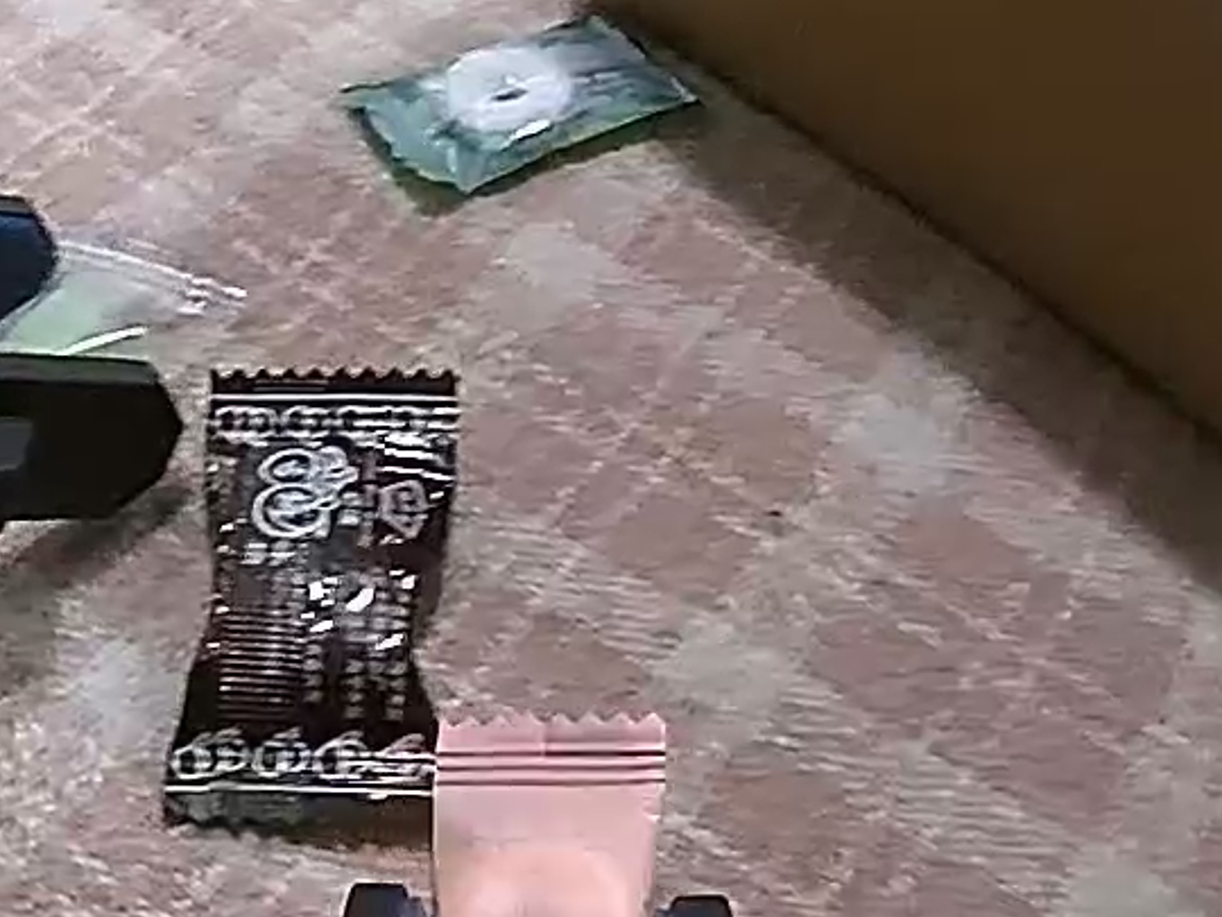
**Question:** Suppose the pink packet at (541, 809) gets packed so it sits right over the black packet at (329, 483). In the photo, does the pink packet at (541, 809) move left or right?
**Answer:** left

**Question:** A list of the two items meant to run from left to right was accidentally written right to left. Which item heads that mistaken list, the black packet at (329, 483) or the pink packet at (541, 809)?
**Answer:** the pink packet

**Question:** If the photo is cropped starting at the upper edge, would the pink packet at (541, 809) be removed before the black packet at (329, 483)?
**Answer:** no

**Question:** When handing tools across in bottom-to-top image order, which of the pink packet at (541, 809) or the black packet at (329, 483) passes over first?
**Answer:** the pink packet

